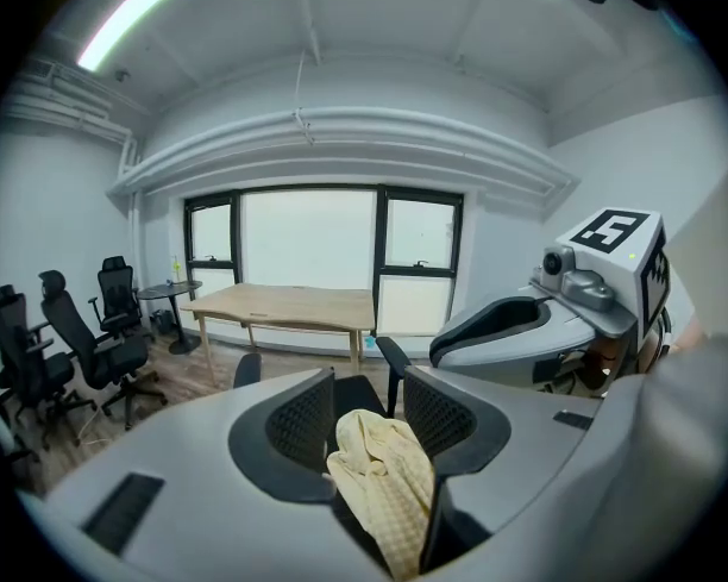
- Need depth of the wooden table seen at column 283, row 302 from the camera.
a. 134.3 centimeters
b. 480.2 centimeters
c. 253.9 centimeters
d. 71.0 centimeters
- a
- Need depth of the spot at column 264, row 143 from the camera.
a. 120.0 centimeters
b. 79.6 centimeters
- a
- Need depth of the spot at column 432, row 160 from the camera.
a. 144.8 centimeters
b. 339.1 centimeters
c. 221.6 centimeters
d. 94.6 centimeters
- a
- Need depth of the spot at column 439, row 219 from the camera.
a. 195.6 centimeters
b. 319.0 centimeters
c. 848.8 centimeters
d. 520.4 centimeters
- a
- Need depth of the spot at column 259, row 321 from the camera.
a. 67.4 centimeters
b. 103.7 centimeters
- b
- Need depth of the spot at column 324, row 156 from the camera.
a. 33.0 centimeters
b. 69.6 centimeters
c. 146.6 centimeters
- c
